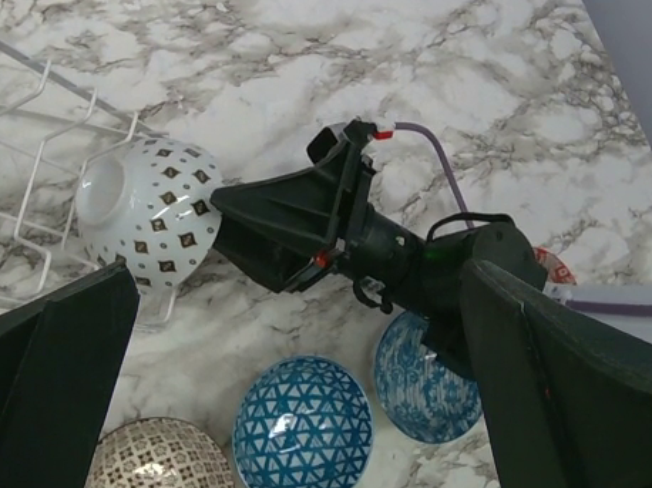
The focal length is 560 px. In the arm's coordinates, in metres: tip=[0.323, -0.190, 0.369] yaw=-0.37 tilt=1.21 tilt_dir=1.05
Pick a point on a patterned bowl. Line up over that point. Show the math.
Patterned bowl: pixel (305, 417)
Where the gripper would land: (155, 344)
Gap right in the picture ≈ 0.106 m
Gap up in the picture ≈ -0.055 m
Picture right, in the arm's axes = (cos(yaw), sin(yaw)) = (cos(-0.37), sin(-0.37)) = (0.932, -0.362)
Picture up, in the arm's axes = (-sin(yaw), cos(yaw)) = (0.362, 0.932)
Move = gap right × picture right + gap up × picture up = 0.106 × (0.932, -0.362) + (-0.055) × (0.362, 0.932) = (0.079, -0.090) m
New position = tip + move = (0.323, -0.190) + (0.079, -0.090) = (0.402, -0.280) m
Distance to move = √(0.079² + (-0.090)²) = 0.120 m
Lined up already (within 0.02 m)? 0.120 ≥ 0.02, so no
